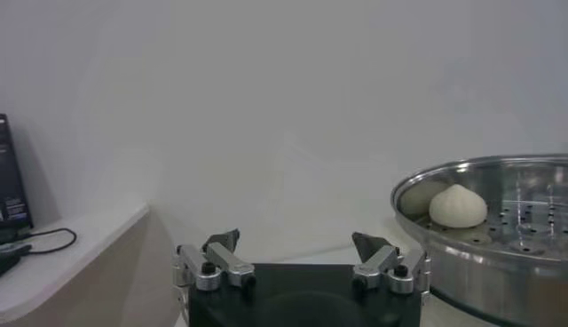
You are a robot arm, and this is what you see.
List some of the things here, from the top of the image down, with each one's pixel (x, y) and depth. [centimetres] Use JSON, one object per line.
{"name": "white steamed bun", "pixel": [457, 206], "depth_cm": 42.0}
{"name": "black monitor", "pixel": [14, 211], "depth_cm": 62.9}
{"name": "metal steamer pot", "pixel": [511, 268], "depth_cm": 23.8}

